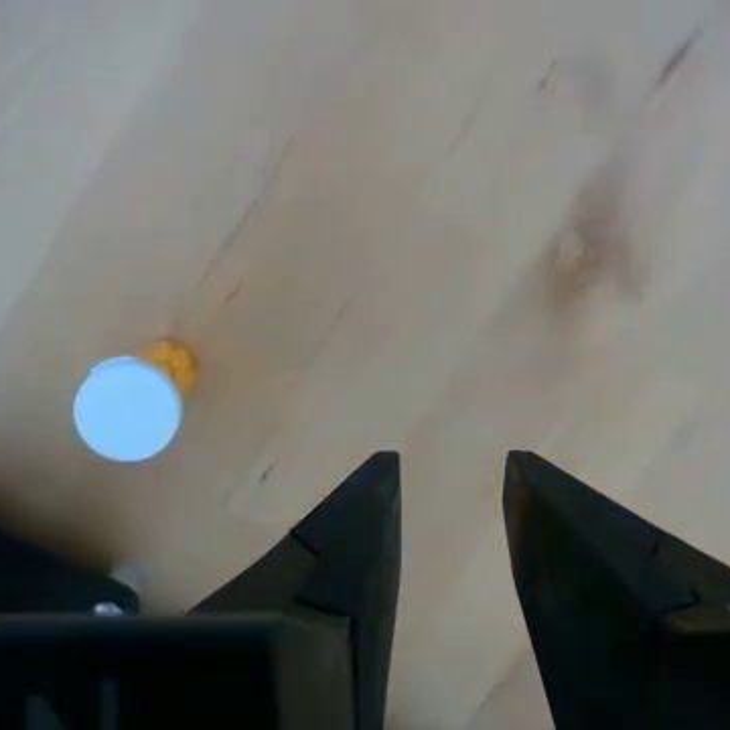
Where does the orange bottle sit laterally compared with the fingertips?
left: 7.6 centimetres
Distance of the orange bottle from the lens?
17.2 centimetres
